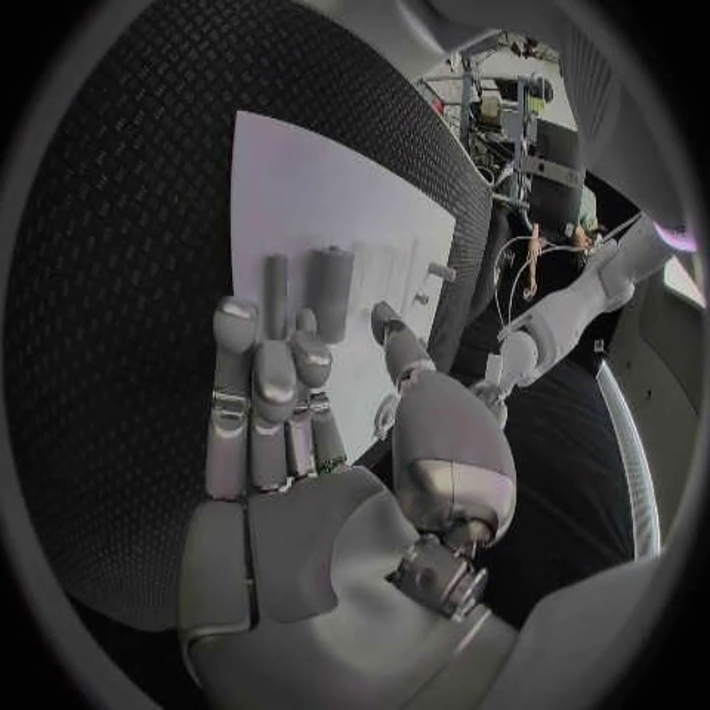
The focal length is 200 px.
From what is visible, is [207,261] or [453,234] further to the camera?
[453,234]

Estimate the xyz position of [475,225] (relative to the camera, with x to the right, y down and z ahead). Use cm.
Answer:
(33.5, -27.3, 42.6)

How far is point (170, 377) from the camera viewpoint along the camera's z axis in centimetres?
9.8

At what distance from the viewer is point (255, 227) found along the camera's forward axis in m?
0.110

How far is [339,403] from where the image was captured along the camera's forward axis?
0.822 feet

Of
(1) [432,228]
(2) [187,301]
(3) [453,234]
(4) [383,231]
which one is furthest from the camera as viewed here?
(3) [453,234]

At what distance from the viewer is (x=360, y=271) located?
0.627 feet

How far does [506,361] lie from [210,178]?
463 millimetres

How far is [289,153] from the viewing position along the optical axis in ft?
0.343

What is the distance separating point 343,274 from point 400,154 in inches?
5.87

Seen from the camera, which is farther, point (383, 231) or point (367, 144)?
point (383, 231)

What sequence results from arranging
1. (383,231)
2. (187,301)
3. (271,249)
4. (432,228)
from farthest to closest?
(432,228) > (383,231) > (271,249) > (187,301)

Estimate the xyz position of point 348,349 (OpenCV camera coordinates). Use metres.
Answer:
(-0.001, -0.004, 0.223)

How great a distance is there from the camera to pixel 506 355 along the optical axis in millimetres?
322

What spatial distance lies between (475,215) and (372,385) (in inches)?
17.56

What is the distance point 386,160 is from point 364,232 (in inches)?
2.98

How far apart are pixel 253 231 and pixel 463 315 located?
2.204ft

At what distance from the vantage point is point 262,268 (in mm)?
124

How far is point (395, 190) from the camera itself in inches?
7.30

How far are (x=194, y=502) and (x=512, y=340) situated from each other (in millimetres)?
518

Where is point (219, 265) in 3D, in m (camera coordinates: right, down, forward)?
(-0.079, -0.043, 0.103)

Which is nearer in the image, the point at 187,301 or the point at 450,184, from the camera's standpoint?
the point at 187,301

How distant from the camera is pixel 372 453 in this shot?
1.347ft
